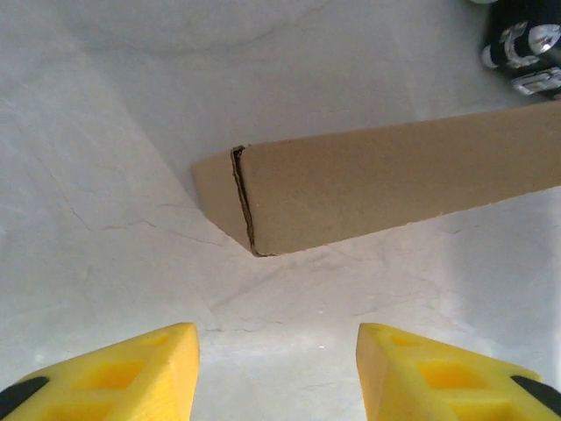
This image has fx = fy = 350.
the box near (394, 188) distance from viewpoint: 13.5 cm
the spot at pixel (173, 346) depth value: 7.8 cm
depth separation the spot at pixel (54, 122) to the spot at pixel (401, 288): 10.1 cm
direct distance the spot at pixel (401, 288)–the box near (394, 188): 21.7 cm
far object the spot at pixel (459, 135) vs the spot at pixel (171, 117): The spot at pixel (171, 117)
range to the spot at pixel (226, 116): 25.6 cm
